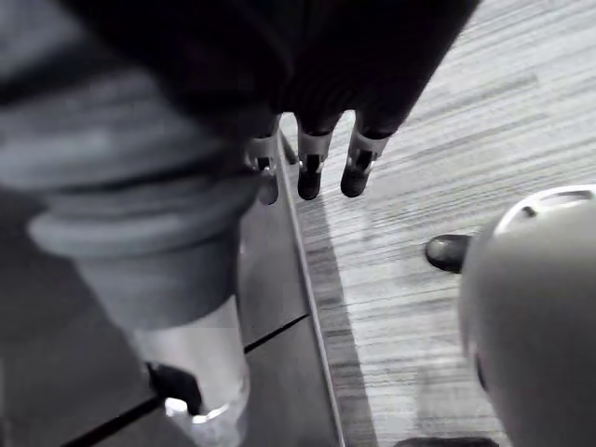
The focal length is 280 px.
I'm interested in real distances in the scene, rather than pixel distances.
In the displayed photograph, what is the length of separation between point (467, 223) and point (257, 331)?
0.489m

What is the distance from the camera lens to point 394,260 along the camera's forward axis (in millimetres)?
599

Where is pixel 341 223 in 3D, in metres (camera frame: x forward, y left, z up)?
(0.651, -0.118, 0.029)

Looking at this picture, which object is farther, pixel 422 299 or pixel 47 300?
pixel 422 299

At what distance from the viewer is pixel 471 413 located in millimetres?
524

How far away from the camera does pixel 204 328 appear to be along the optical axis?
0.072 metres

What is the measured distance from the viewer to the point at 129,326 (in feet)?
0.220

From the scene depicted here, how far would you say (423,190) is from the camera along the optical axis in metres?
0.588

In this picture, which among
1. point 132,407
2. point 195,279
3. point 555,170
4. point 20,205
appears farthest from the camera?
point 555,170

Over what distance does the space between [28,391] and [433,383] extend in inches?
24.94

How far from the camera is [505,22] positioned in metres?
0.557

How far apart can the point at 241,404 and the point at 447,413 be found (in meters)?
0.618

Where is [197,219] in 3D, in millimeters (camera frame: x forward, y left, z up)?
(58, 19, 3)

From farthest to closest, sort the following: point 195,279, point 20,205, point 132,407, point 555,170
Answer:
point 555,170 > point 132,407 > point 20,205 > point 195,279

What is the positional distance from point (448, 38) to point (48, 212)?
0.091 meters

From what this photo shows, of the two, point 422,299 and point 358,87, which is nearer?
point 358,87

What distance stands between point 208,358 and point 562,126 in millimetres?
721

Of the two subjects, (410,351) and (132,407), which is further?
(410,351)

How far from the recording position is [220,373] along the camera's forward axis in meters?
0.082

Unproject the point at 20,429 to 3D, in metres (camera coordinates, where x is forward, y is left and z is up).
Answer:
(0.100, 0.101, -0.073)

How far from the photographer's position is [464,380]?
1.751 ft

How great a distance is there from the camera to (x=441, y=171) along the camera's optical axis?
57.7cm

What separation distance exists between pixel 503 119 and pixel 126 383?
711 millimetres
